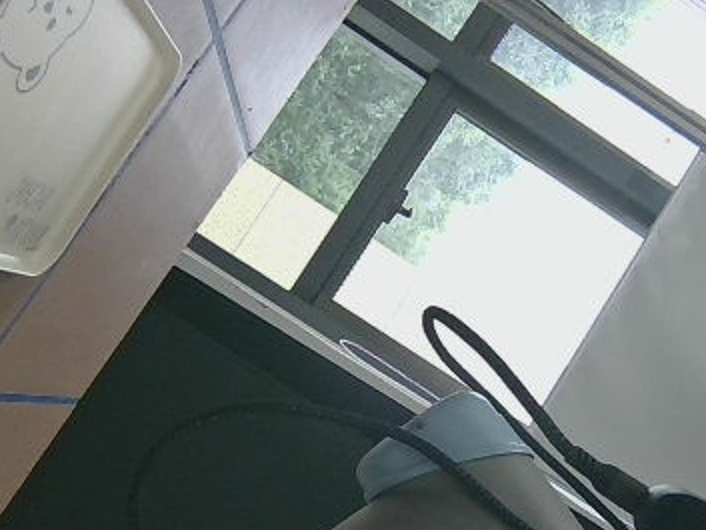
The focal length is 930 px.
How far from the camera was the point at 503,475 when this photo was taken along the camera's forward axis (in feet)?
1.28

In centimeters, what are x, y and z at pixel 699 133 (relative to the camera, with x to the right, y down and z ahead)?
(49.4, -19.0, 131.3)

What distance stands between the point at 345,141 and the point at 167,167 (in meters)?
1.85

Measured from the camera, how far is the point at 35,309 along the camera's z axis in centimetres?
88.7

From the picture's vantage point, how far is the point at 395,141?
9.203 ft

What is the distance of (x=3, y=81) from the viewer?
59.8 cm

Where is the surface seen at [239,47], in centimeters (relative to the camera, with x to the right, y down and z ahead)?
(-11.4, -22.1, 99.3)

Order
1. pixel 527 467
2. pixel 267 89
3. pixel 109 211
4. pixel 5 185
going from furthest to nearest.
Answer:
1. pixel 267 89
2. pixel 109 211
3. pixel 5 185
4. pixel 527 467

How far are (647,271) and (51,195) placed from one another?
2.05 m

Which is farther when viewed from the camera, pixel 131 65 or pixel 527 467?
pixel 131 65

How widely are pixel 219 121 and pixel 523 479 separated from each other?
0.76m

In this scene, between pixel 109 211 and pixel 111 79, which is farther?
pixel 109 211

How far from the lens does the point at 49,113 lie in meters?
0.68

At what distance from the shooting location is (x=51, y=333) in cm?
96.8

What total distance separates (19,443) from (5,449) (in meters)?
0.03

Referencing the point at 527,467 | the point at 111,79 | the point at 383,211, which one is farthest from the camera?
the point at 383,211

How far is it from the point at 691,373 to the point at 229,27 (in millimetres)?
1939

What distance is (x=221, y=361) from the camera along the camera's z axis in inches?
74.17

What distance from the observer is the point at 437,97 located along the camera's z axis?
281.5 cm

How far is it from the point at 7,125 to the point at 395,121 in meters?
2.25

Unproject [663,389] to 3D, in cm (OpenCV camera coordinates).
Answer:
(85.0, 33.8, 247.3)

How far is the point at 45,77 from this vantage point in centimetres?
64.4

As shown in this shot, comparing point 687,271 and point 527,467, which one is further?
point 687,271
